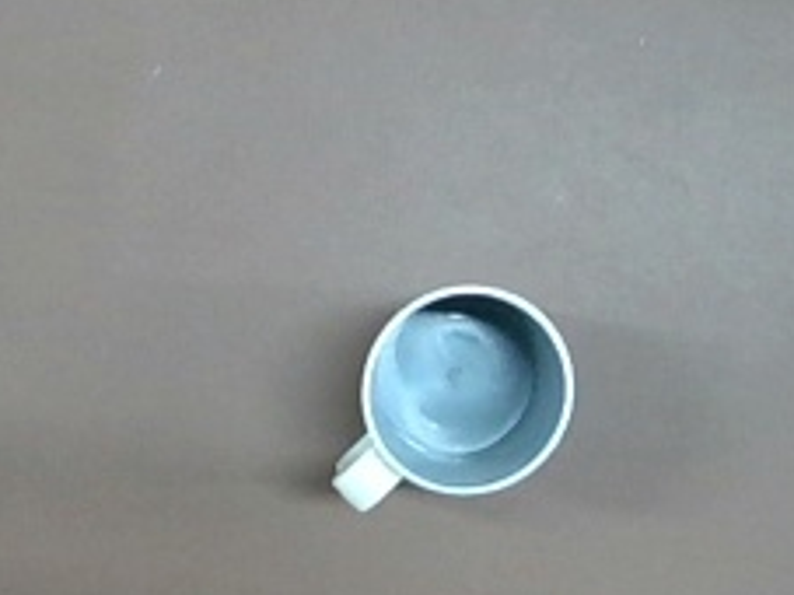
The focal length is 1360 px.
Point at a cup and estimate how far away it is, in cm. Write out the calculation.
Pixel: (466, 376)
Endpoints: (452, 288), (452, 495)
Span in pixels = 495 − 288 = 207 px
True span ≈ 9.3 cm
Distance from the camera = focal length × true span / span in pixels = 1360 × 9.3 / 207 = 61.1 cm
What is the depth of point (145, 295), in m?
0.64
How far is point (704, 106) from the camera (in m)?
0.60
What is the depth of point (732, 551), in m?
0.62
